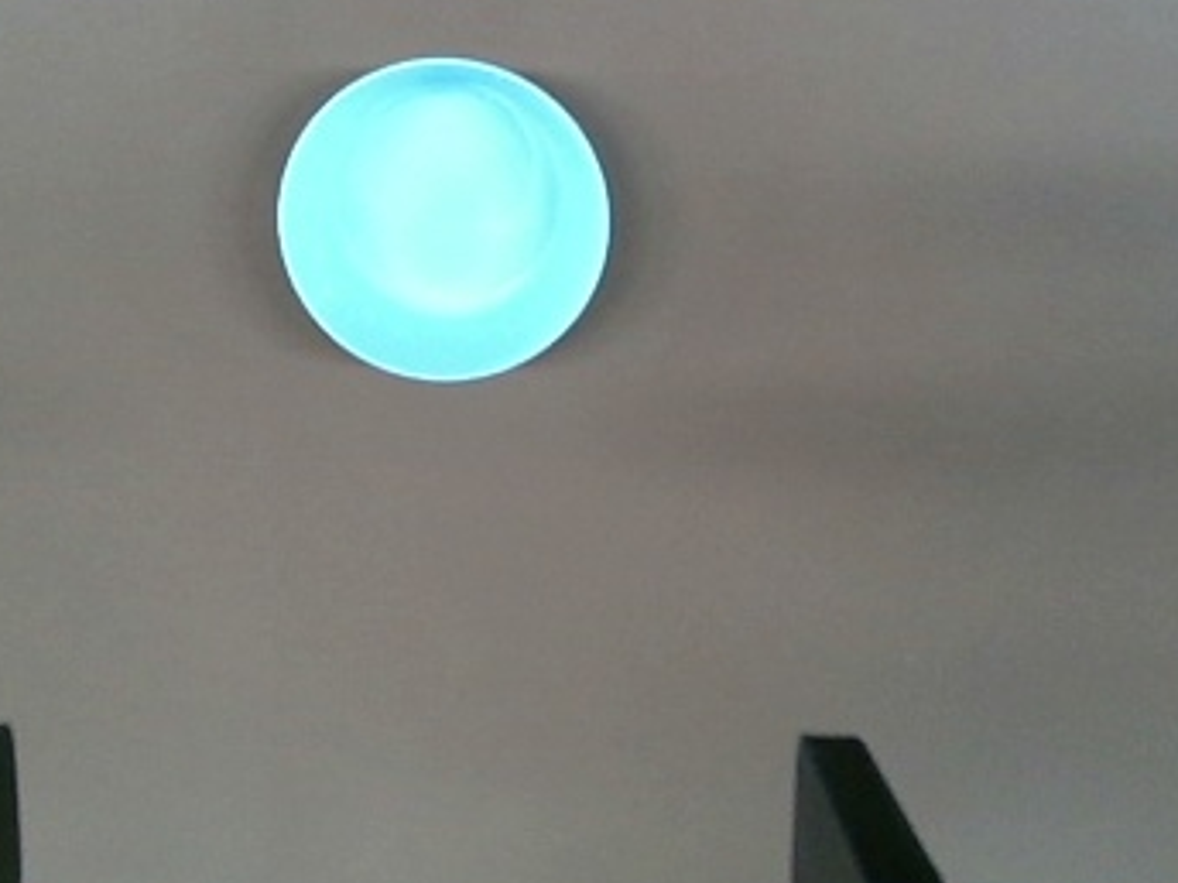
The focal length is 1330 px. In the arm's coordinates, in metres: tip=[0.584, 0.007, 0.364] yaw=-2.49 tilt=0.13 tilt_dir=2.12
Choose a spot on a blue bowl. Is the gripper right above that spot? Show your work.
Blue bowl: at (446, 220)
Where the gripper would land: (479, 207)
Gap right in the picture ≈ -0.014 m
Gap up in the picture ≈ -0.005 m
Picture right, in the arm's axes = (cos(yaw), sin(yaw)) = (cos(-2.49), sin(-2.49)) = (-0.795, -0.606)
Picture up, in the arm's axes = (-sin(yaw), cos(yaw)) = (0.606, -0.795)
Move = gap right × picture right + gap up × picture up = -0.014 × (-0.795, -0.606) + (-0.005) × (0.606, -0.795) = (0.008, 0.012) m
New position = tip + move = (0.584, 0.007) + (0.008, 0.012) = (0.592, 0.019) m
Length of the move = √(0.008² + 0.012²) = 0.014 m
Lined up (within 0.02 m)? 0.014 < 0.02, so yes
